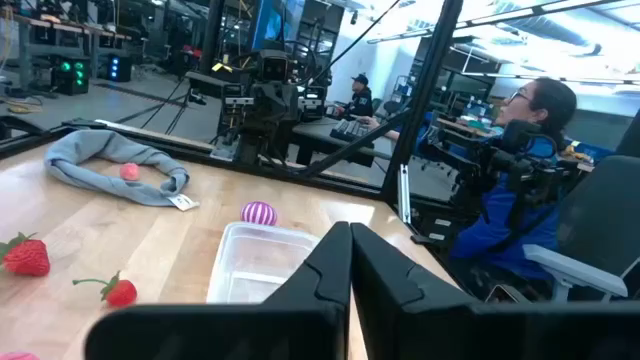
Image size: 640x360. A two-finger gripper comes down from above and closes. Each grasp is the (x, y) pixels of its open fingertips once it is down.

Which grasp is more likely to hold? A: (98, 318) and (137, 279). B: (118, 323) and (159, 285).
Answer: A

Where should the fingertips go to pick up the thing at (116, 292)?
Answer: [[88, 316], [143, 280]]

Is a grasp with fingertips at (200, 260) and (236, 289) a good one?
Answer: Yes

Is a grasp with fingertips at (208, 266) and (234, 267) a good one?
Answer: Yes

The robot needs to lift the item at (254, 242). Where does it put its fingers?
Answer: [[210, 250], [234, 266]]

